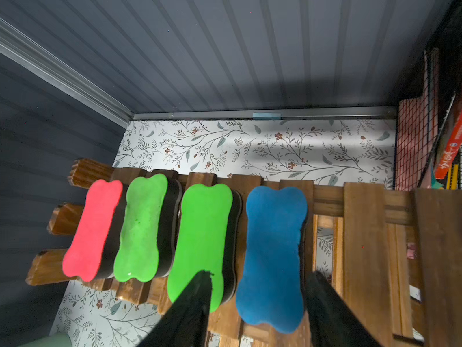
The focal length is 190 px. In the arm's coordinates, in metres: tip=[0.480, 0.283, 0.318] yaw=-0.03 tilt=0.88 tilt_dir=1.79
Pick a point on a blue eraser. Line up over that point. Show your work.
Blue eraser: at (269, 300)
Going straight down, the gripper lands at: (268, 278)
Offset right in the picture ≈ 0.000 m
Offset up in the picture ≈ -0.010 m
Picture right, in the arm's axes = (cos(yaw), sin(yaw)) = (cos(-0.03), sin(-0.03)) = (1.000, -0.030)
Picture up, in the arm's axes = (-sin(yaw), cos(yaw)) = (0.030, 1.000)
Move = offset right × picture right + offset up × picture up = 0.000 × (1.000, -0.030) + (-0.010) × (0.030, 1.000) = (0.000, -0.010) m
New position = tip + move = (0.480, 0.283) + (0.000, -0.010) = (0.480, 0.273) m
Distance to move = √(0.000² + (-0.010)²) = 0.010 m
Lined up before the move (within 0.02 m)? 0.010 < 0.02, so yes
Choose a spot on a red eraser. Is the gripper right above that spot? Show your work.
Red eraser: at (83, 256)
Going straight down, the gripper lands at: (268, 278)
Offset right in the picture ≈ -0.143 m
Offset up in the picture ≈ 0.008 m
Picture right, in the arm's axes = (cos(yaw), sin(yaw)) = (cos(-0.03), sin(-0.03)) = (1.000, -0.030)
Picture up, in the arm's axes = (-sin(yaw), cos(yaw)) = (0.030, 1.000)
Move = offset right × picture right + offset up × picture up = -0.143 × (1.000, -0.030) + 0.008 × (0.030, 1.000) = (-0.143, 0.012) m
New position = tip + move = (0.480, 0.283) + (-0.143, 0.012) = (0.337, 0.295) m
Distance to move = √((-0.143)² + 0.012²) = 0.144 m
Lined up (within 0.02 m)? 0.144 ≥ 0.02, so no
